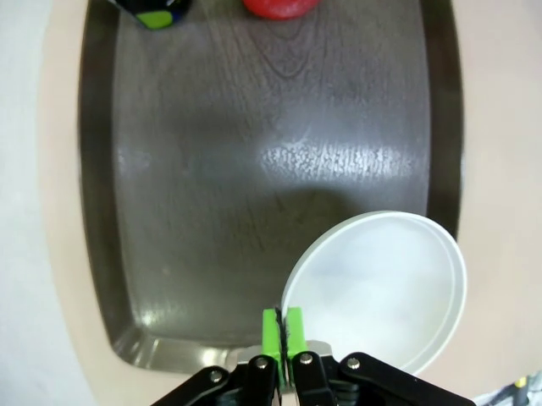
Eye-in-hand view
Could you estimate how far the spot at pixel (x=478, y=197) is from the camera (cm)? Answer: 23.5 centimetres.
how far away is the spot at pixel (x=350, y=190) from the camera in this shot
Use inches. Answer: 8.9 inches.
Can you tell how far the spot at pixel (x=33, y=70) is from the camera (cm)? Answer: 19.9 centimetres.
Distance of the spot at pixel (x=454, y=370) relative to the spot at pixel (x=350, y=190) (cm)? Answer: 25.7 centimetres.
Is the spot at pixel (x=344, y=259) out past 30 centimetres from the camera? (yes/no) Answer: No.
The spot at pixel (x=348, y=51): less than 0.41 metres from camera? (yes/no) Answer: Yes.
